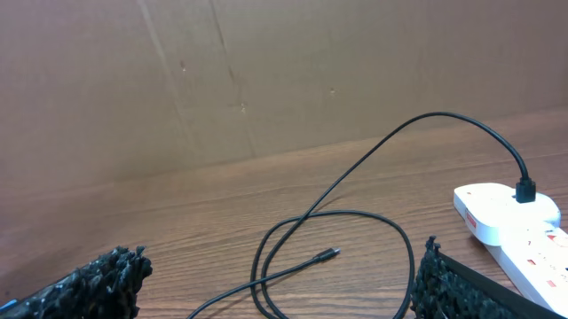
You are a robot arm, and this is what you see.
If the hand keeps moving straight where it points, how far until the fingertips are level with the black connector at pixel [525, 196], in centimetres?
approximately 15.3 cm
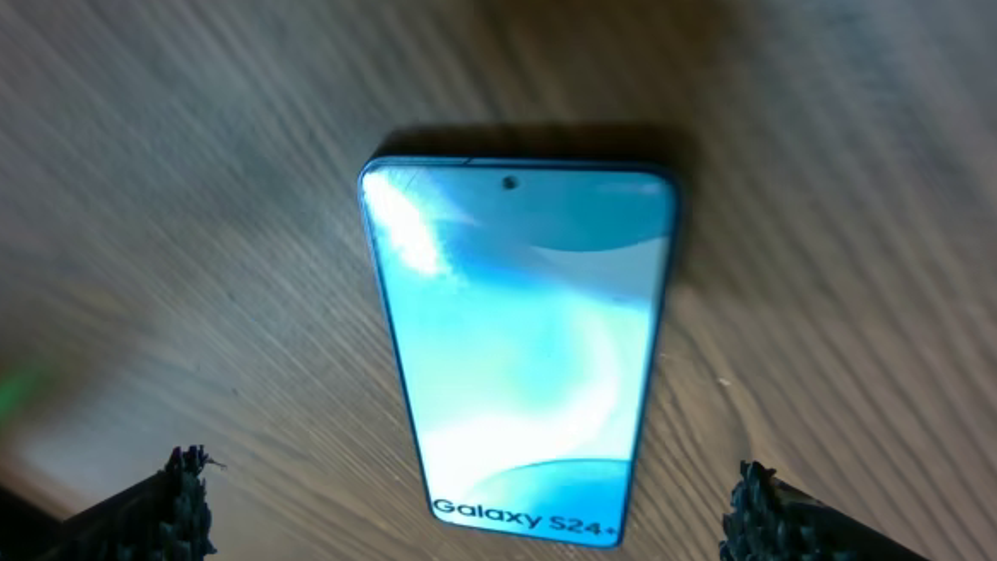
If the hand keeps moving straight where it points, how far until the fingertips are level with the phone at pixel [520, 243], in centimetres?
approximately 5.8 cm
